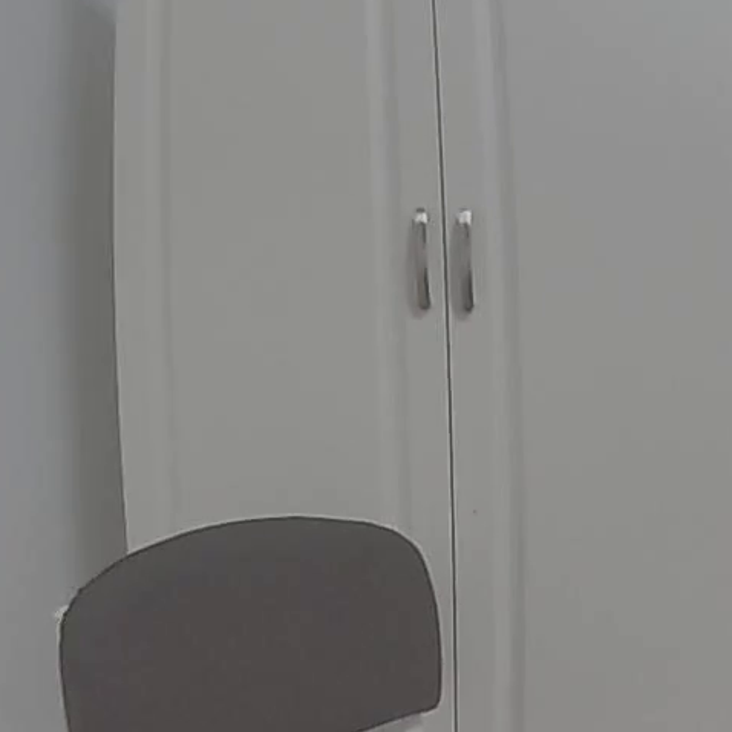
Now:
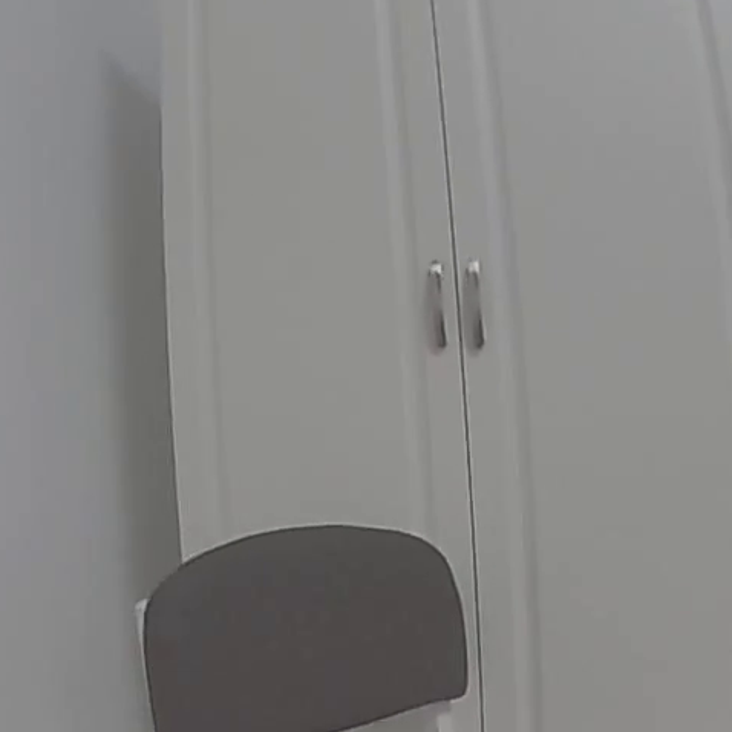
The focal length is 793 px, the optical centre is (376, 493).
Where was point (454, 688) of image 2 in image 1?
[425, 699]
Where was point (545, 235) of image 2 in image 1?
[549, 185]
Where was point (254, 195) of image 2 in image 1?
[217, 128]
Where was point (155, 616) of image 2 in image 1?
[75, 628]
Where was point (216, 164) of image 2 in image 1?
[175, 93]
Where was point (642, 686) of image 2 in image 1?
[635, 700]
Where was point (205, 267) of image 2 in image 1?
[160, 209]
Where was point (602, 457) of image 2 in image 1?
[603, 443]
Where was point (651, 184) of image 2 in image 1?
[673, 133]
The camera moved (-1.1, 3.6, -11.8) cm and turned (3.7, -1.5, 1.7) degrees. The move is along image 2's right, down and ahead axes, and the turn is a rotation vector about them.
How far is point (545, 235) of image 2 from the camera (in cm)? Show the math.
In image 1: (549, 185)
Lens distortion: too large to triangulate
Depth ~ 92.3 cm
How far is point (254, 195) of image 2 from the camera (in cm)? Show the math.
In image 1: (217, 128)
Lens distortion: too large to triangulate
Depth ~ 101.1 cm
